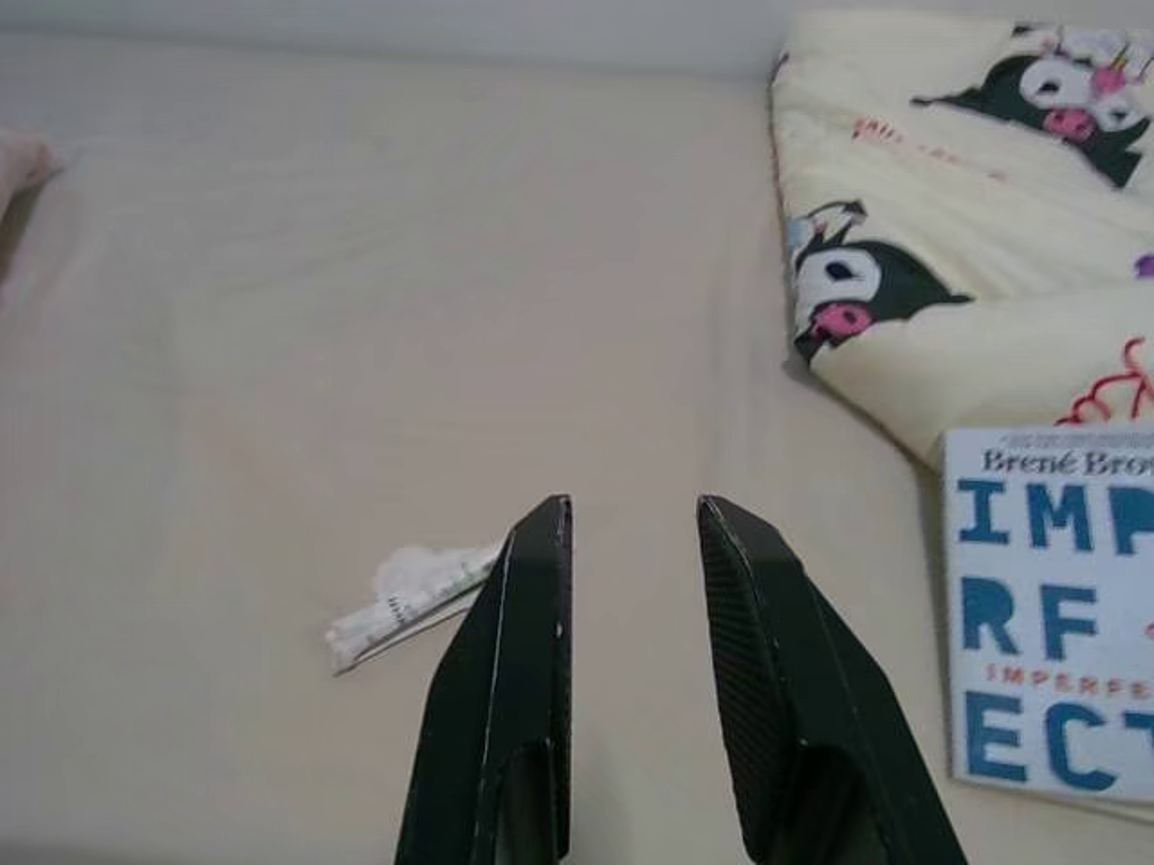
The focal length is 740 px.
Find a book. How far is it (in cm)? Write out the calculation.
Location: (1055, 613)
Opposite edges: (1046, 427), (1046, 795)
Size in pixels = 795 − 427 = 368 px
Physical size ≈ 19.8 cm
Depth = focal length × physical size / size in pixels = 740 × 19.8 / 368 = 39.8 cm
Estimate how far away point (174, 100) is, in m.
0.845
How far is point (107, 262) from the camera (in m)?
0.645
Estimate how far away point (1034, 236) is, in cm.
58.3
